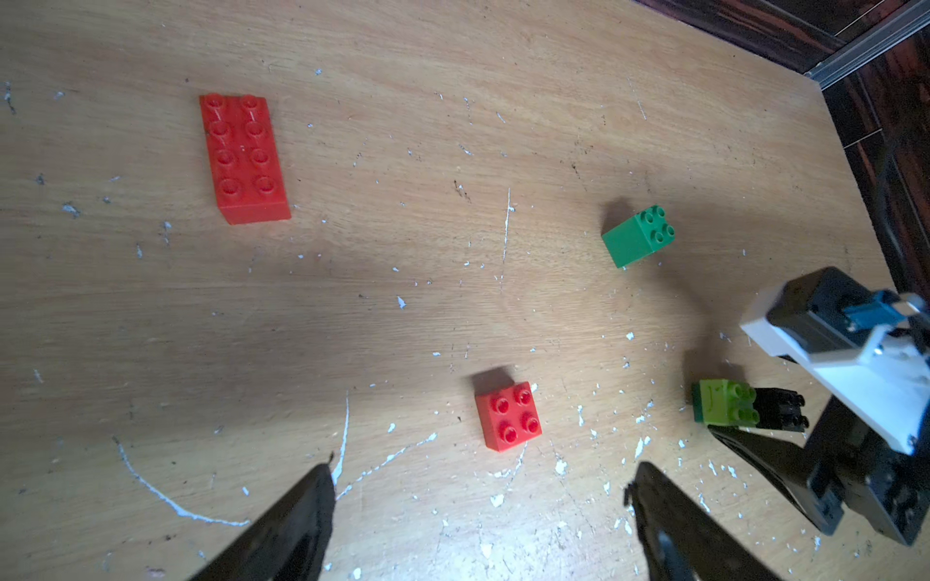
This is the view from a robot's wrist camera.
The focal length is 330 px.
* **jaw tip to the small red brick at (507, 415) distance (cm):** 11
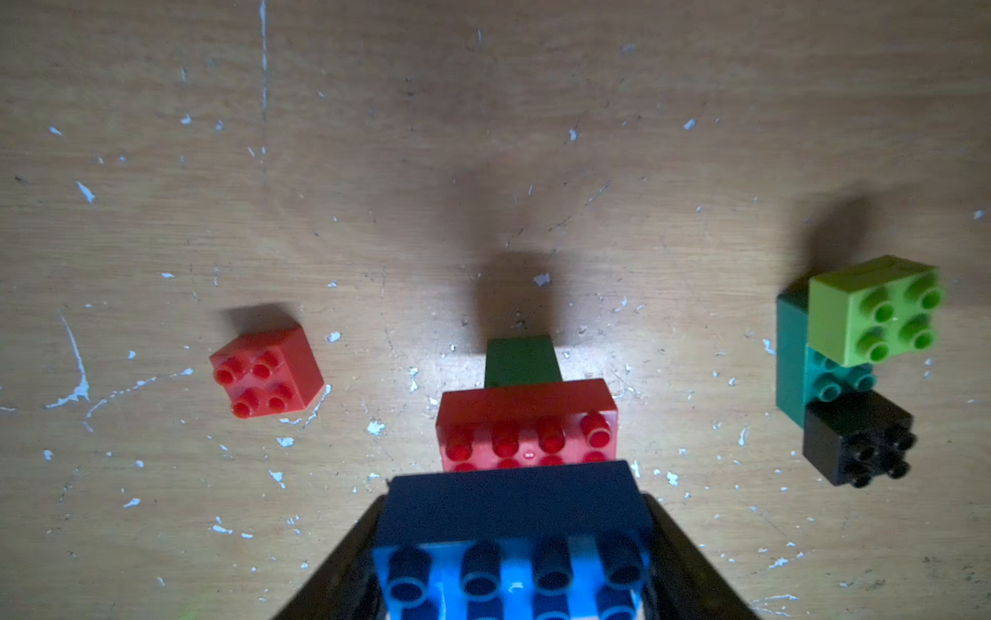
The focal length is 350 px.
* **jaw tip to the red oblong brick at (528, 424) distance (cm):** 3
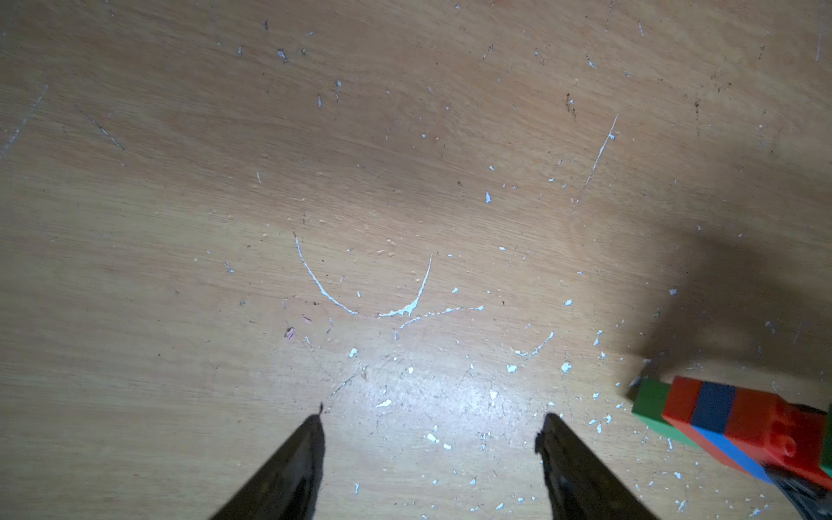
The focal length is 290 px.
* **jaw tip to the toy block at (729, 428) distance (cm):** 23
